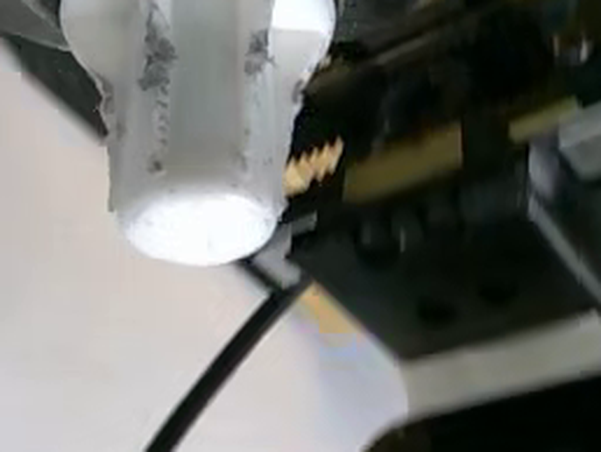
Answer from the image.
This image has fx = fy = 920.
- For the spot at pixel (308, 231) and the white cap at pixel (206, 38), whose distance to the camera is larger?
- the spot at pixel (308, 231)
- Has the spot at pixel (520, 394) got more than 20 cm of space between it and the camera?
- no
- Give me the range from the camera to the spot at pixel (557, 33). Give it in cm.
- ~13.5 cm
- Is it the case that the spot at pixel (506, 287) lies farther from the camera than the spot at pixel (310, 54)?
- yes
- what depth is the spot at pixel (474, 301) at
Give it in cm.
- ~13.8 cm
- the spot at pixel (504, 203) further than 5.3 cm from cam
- yes
